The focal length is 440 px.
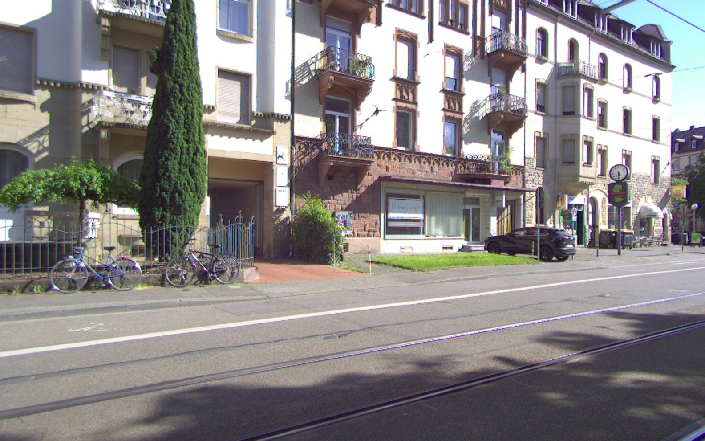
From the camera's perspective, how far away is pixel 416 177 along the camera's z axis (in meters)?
21.7

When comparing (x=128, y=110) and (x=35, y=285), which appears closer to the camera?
(x=35, y=285)

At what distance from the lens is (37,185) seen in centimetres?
957

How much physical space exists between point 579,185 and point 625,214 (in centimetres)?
841

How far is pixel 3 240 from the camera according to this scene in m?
11.3

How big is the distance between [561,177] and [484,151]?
7379 mm

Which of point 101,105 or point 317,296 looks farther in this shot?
point 101,105

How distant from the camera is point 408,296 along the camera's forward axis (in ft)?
31.6

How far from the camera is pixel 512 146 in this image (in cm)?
2771

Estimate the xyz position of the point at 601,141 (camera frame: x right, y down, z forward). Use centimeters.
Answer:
(1870, -567, 3395)

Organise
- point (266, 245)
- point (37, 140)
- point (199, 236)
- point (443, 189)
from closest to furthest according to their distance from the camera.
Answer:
point (37, 140)
point (199, 236)
point (266, 245)
point (443, 189)

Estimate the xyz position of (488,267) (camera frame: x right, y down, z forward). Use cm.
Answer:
(476, 161, 1569)

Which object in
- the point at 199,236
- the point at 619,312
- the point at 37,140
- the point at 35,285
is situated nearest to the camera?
the point at 619,312

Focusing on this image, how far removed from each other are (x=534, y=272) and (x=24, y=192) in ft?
48.8

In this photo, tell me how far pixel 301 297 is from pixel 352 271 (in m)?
4.62

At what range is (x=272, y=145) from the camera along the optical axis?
59.3ft

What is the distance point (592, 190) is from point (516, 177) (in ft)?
30.0

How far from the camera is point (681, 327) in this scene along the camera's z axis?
22.7 feet

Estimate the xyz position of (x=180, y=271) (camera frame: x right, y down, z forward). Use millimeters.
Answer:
(-4142, 1185, 10305)

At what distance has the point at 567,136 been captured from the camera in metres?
30.1

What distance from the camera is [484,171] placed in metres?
24.8

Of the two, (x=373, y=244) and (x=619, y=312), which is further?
(x=373, y=244)

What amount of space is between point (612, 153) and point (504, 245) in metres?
18.6
